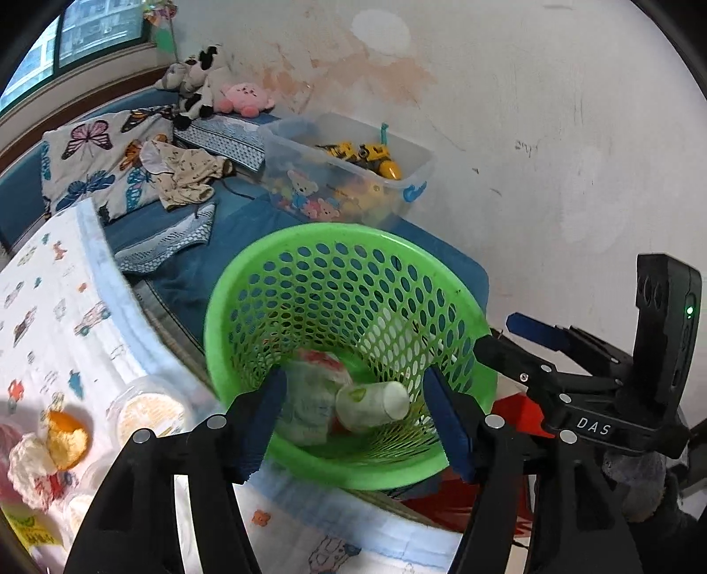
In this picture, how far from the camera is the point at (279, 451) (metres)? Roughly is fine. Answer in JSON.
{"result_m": 0.15}

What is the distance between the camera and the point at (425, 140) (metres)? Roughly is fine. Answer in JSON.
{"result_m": 0.68}

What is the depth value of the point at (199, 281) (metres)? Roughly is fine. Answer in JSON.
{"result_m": 0.56}

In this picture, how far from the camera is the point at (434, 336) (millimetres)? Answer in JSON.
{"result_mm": 328}

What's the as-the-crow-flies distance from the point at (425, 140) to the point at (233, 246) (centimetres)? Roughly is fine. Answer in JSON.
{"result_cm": 62}

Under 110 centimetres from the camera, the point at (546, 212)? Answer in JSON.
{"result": true}

